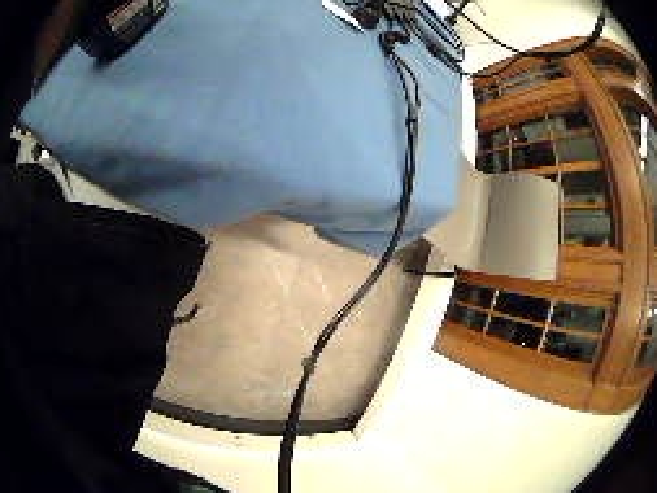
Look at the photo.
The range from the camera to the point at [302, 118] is thirteen centimetres.
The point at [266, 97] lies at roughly twelve centimetres from the camera.
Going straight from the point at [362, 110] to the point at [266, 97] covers eight centimetres.
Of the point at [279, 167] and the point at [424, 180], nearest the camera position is the point at [279, 167].
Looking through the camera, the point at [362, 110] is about fifteen centimetres away.
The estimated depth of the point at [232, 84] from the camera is eleven centimetres.
